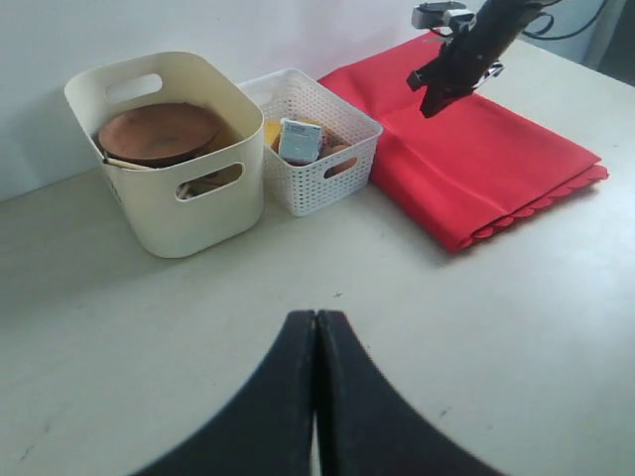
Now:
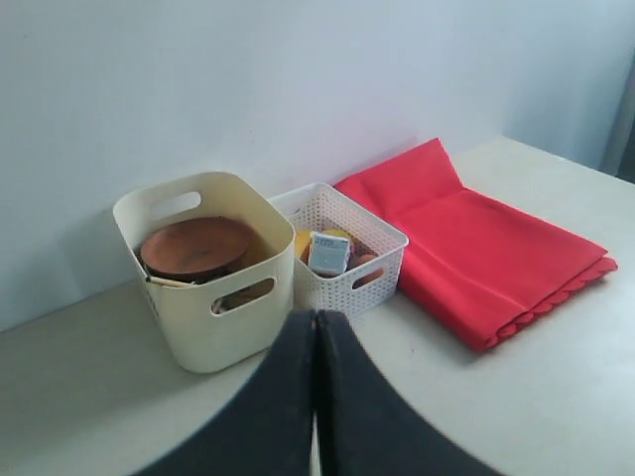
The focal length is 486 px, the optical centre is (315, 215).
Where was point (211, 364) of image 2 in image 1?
[180, 250]
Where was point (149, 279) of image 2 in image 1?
[106, 160]
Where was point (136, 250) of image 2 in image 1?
[93, 134]
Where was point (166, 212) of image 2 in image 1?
[125, 96]
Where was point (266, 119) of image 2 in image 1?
out of view
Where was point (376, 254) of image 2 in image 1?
[349, 144]
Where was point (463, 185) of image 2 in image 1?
hidden
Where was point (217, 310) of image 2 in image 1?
[183, 196]
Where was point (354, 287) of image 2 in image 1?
[326, 176]
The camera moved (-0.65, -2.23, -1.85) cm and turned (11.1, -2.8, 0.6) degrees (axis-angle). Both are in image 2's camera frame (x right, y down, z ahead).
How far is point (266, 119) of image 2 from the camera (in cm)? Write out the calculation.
In image 1: out of view, so can't triangulate
Depth by eye ≈ 74.4 cm
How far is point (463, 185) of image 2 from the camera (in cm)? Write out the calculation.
In image 1: hidden, so can't triangulate
Depth by eye ≈ 93.8 cm
